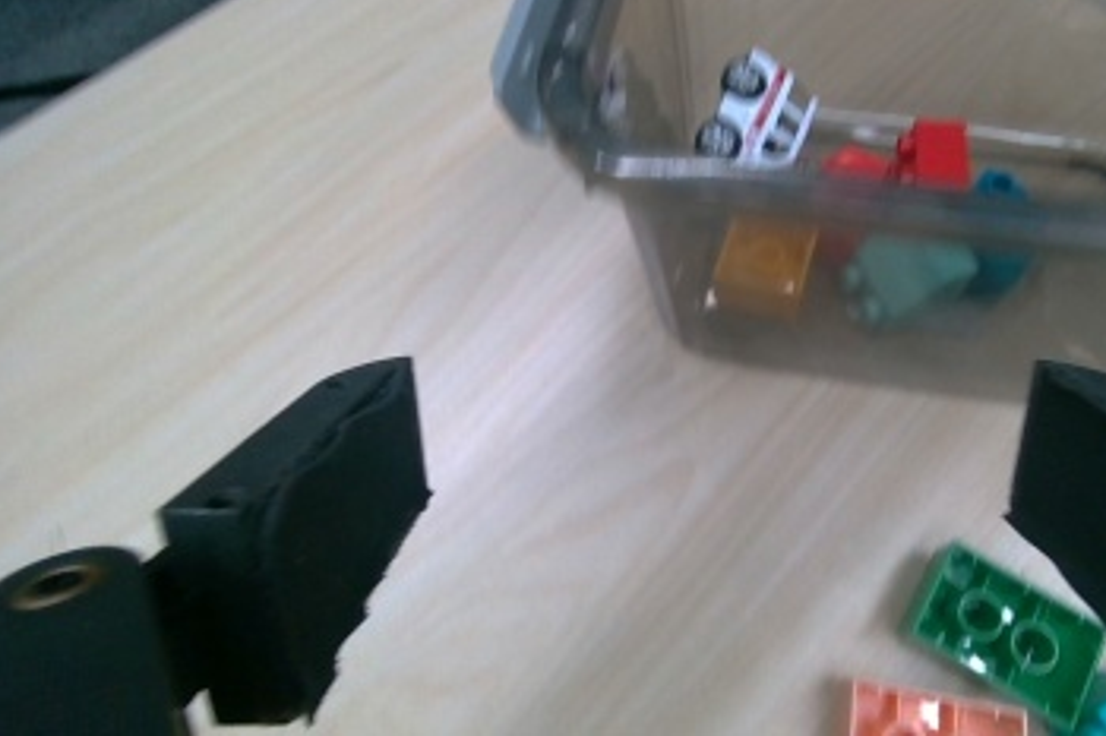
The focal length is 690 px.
How about the green brick, does it exceed 0.015 metres across?
A: Yes B: No
Answer:
A
From where this photo was taken, how far away is the small white toy car?
A: 0.258 metres B: 0.370 metres
Answer:
A
Compare the depth of the green brick and the bin; which is closer to the camera?
A: the green brick B: the bin
Answer:
B
